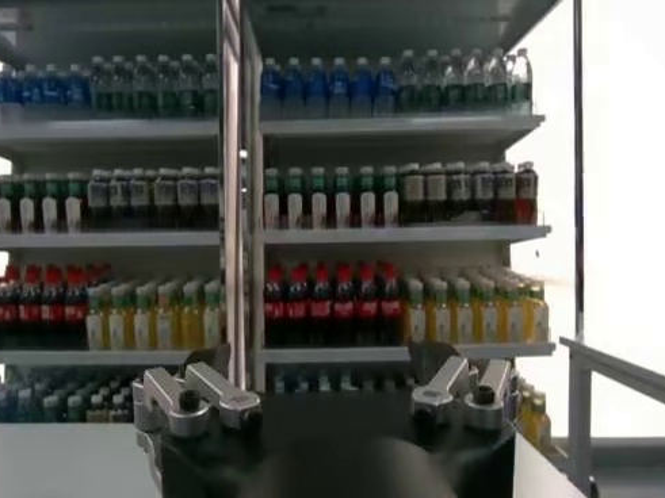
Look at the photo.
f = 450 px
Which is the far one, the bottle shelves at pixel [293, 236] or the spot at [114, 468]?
The bottle shelves at pixel [293, 236].
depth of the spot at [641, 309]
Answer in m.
1.95 m.
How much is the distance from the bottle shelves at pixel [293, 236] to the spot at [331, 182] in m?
0.21 m.
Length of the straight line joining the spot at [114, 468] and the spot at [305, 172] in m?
1.04 m.
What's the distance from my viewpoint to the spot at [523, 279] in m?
1.41 m.
